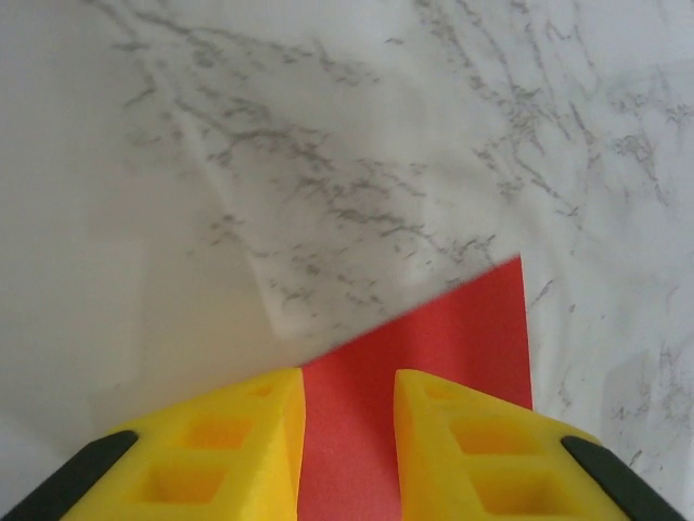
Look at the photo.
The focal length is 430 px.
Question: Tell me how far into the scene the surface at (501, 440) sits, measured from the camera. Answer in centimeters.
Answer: about 7.0 cm

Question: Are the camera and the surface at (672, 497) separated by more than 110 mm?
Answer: yes

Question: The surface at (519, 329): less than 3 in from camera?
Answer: no

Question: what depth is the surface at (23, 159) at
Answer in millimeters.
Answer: about 62 mm

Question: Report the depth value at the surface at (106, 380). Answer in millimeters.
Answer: about 72 mm

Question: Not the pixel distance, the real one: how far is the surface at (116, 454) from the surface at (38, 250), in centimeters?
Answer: about 3.3 cm

